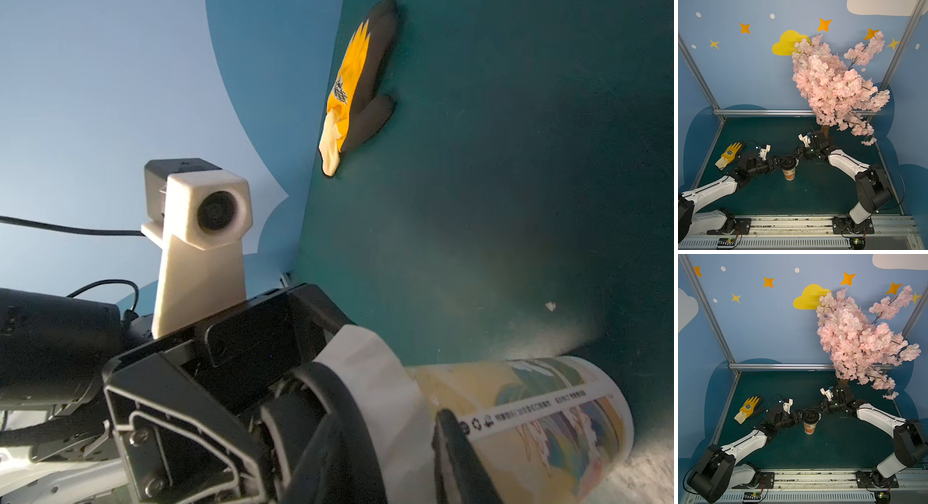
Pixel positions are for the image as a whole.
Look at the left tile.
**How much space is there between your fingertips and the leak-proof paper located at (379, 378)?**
1.9 cm.

